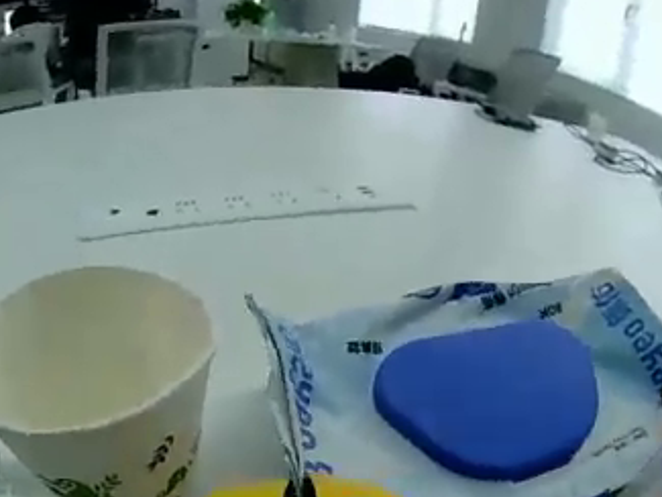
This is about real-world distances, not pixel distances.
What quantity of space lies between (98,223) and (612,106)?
249.0 cm

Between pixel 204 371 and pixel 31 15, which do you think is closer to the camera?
pixel 204 371

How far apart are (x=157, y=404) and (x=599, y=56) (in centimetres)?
269.1

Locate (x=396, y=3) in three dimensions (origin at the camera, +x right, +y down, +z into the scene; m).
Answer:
(0.648, -2.290, 3.522)

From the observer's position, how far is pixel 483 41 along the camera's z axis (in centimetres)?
267.1

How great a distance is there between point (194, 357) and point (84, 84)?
250.4cm

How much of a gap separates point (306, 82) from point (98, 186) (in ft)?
11.306

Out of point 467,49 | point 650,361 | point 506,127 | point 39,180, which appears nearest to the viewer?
point 650,361

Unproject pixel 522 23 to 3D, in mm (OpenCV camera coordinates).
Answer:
(1262, -1481, 2333)

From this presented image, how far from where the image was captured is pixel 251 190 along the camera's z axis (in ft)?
1.272

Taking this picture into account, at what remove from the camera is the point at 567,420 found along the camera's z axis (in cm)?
15.2

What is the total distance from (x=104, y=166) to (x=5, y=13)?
2.885 m

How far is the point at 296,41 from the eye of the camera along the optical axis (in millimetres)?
2927

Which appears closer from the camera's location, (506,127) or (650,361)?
(650,361)

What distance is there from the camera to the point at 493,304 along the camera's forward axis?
214 millimetres

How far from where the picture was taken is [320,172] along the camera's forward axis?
17.75 inches

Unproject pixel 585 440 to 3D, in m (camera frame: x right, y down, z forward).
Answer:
(0.113, 0.078, 0.149)

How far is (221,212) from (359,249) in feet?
0.380

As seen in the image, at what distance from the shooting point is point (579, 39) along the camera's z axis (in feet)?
6.608

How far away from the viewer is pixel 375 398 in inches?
6.25

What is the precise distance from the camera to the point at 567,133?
107.7cm

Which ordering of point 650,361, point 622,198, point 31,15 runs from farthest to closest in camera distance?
point 31,15, point 622,198, point 650,361

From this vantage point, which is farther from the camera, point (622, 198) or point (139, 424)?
point (622, 198)
